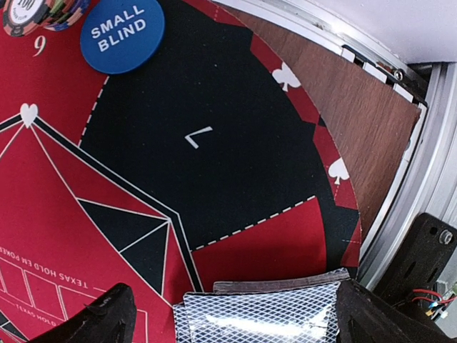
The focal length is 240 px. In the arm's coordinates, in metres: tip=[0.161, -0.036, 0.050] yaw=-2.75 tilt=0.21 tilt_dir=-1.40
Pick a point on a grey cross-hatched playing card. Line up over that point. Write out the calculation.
Grey cross-hatched playing card: pixel (295, 316)
Where the gripper would land: (231, 250)
Error right in the picture ≈ 0.033 m
Error up in the picture ≈ -0.028 m
Picture right, in the arm's axes = (cos(yaw), sin(yaw)) = (cos(-2.75), sin(-2.75)) = (-0.924, -0.382)
Picture up, in the arm's axes = (-sin(yaw), cos(yaw)) = (0.382, -0.924)
Move = error right · picture right + error up · picture up = 0.033 · (-0.924, -0.382) + (-0.028) · (0.382, -0.924) = (-0.041, 0.013) m
Target = tip + move = (0.161, -0.036) + (-0.041, 0.013) = (0.120, -0.023) m
Distance to move = √((-0.041)² + 0.013²) = 0.043 m
Already lined up (within 0.02 m)? 0.043 ≥ 0.02, so no
